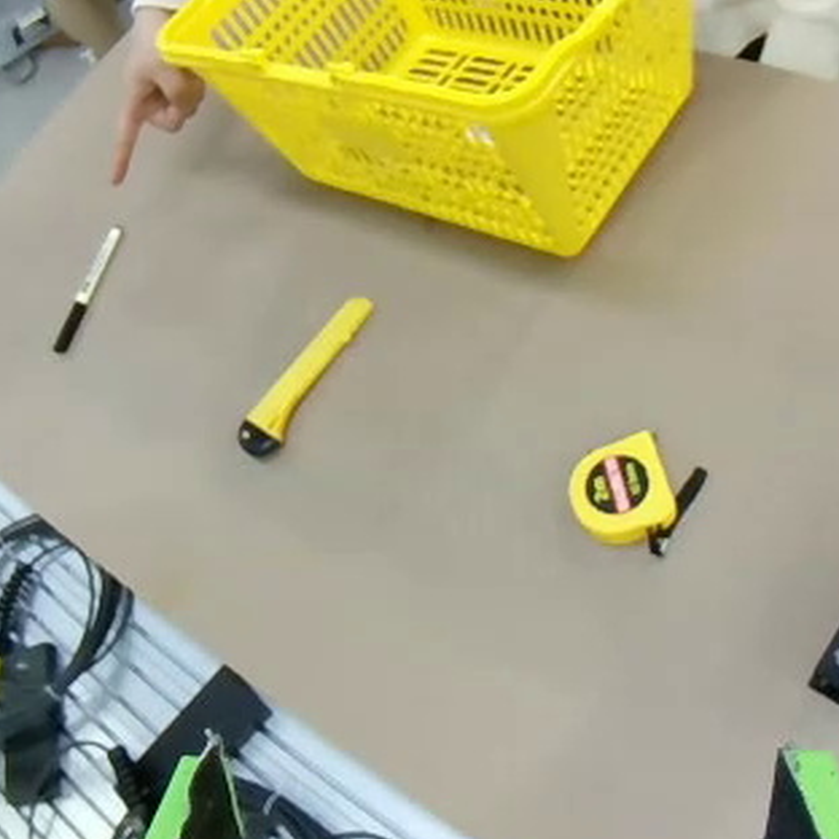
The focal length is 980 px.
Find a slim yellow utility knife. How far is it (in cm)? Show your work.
Location: (264, 428)
Endpoints: (248, 450), (368, 301)
Apparent size = sqrt((368 - 248)^2 + (450 - 301)^2) = 191 px
Real size: about 14.6 cm
Depth = focal length * real size / apparent size = 980 * 14.6 / 191 = 74.9 cm
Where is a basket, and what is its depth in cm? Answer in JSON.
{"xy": [455, 33], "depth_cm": 80.1}
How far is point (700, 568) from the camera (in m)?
0.56
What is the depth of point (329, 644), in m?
0.66
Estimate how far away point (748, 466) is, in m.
0.57
